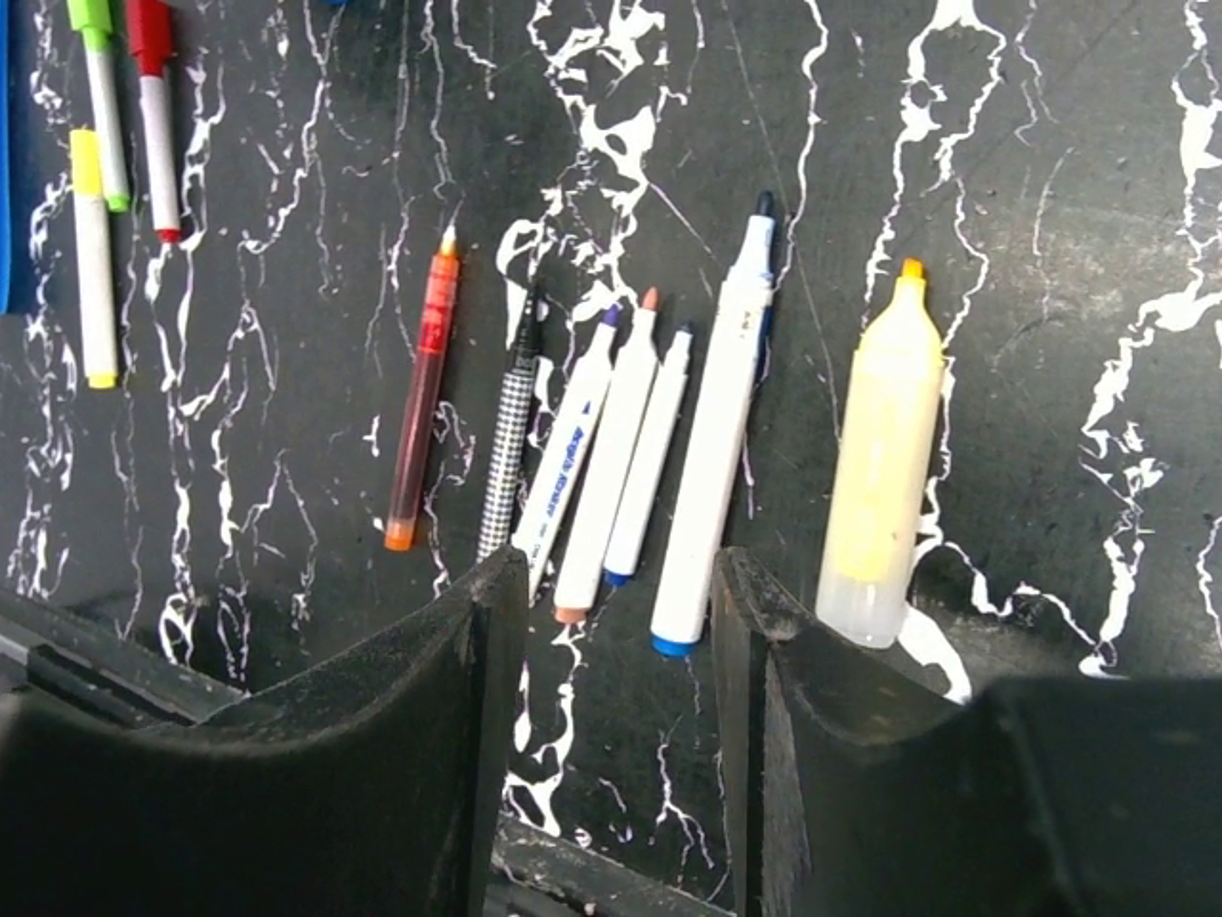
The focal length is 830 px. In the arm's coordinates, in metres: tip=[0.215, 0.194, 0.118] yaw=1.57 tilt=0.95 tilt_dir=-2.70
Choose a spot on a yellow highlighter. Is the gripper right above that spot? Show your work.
Yellow highlighter: pixel (898, 371)
Where the gripper would land: (814, 511)
Gap right in the image ≈ 0.027 m
Gap up in the image ≈ 0.039 m
Image right, in the arm's axes = (cos(yaw), sin(yaw)) = (cos(1.57), sin(1.57)) = (0.001, 1.000)
Image up, in the arm's axes = (-sin(yaw), cos(yaw)) = (-1.000, 0.001)
Move = gap right × image right + gap up × image up = 0.027 × (0.001, 1.000) + 0.039 × (-1.000, 0.001) = (-0.039, 0.027) m
Goal = tip + move = (0.215, 0.194) + (-0.039, 0.027) = (0.176, 0.221) m
Length of the move = √((-0.039)² + 0.027²) = 0.047 m
Lined up (within 0.02 m)? 0.047 ≥ 0.02, so no
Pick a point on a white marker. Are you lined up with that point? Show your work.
White marker: pixel (745, 291)
Where the gripper would land: (814, 511)
Gap right in the image ≈ -0.016 m
Gap up in the image ≈ 0.063 m
Image right, in the arm's axes = (cos(yaw), sin(yaw)) = (cos(1.57), sin(1.57)) = (0.001, 1.000)
Image up, in the arm's axes = (-sin(yaw), cos(yaw)) = (-1.000, 0.001)
Move = gap right × image right + gap up × image up = -0.016 × (0.001, 1.000) + 0.063 × (-1.000, 0.001) = (-0.063, -0.016) m
Goal = tip + move = (0.215, 0.194) + (-0.063, -0.016) = (0.152, 0.178) m
Length of the move = √((-0.063)² + (-0.016)²) = 0.065 m
Lined up (within 0.02 m)? 0.065 ≥ 0.02, so no
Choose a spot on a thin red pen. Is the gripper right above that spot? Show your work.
Thin red pen: pixel (442, 272)
Where the gripper would land: (814, 511)
Gap right in the image ≈ -0.132 m
Gap up in the image ≈ 0.080 m
Image right, in the arm's axes = (cos(yaw), sin(yaw)) = (cos(1.57), sin(1.57)) = (0.001, 1.000)
Image up, in the arm's axes = (-sin(yaw), cos(yaw)) = (-1.000, 0.001)
Move = gap right × image right + gap up × image up = -0.132 × (0.001, 1.000) + 0.080 × (-1.000, 0.001) = (-0.080, -0.132) m
Goal = tip + move = (0.215, 0.194) + (-0.080, -0.132) = (0.135, 0.062) m
Length of the move = √((-0.080)² + (-0.132)²) = 0.154 m
Lined up (within 0.02 m)? 0.154 ≥ 0.02, so no
